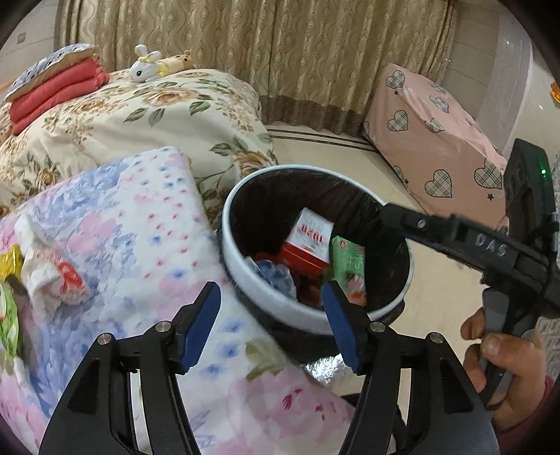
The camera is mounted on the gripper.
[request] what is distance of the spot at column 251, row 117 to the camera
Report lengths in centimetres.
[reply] 59.7 centimetres.
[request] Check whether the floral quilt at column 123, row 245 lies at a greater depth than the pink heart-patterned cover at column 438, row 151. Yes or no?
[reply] No.
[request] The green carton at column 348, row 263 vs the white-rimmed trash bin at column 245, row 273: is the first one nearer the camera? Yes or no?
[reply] No.
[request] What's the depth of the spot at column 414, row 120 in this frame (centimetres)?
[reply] 109.2 centimetres.
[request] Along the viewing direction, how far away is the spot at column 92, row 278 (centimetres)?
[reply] 15.7 centimetres.
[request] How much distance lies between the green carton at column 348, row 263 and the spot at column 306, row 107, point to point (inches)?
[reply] 67.8 inches.
